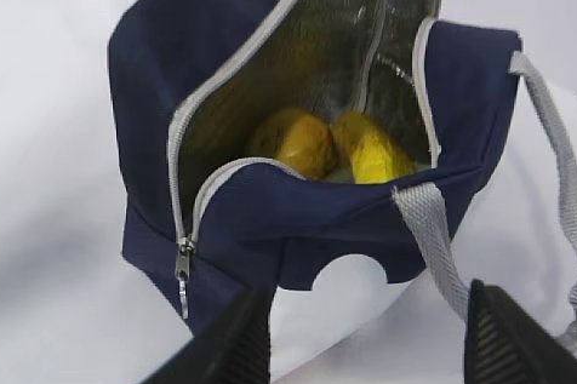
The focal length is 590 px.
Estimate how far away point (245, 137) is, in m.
0.43
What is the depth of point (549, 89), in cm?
66.4
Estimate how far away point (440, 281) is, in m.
0.26
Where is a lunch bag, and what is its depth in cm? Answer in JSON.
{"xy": [263, 23], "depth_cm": 32.0}
